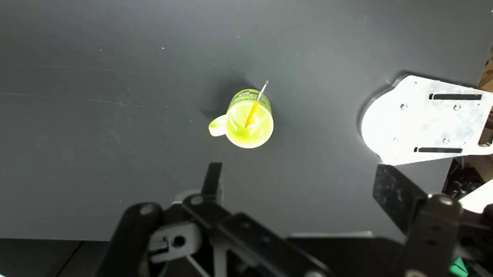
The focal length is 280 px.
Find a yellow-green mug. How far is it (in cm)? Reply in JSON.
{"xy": [247, 137], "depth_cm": 51.5}
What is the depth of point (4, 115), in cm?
60.4
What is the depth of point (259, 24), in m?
0.513
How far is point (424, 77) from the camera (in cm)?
54.2
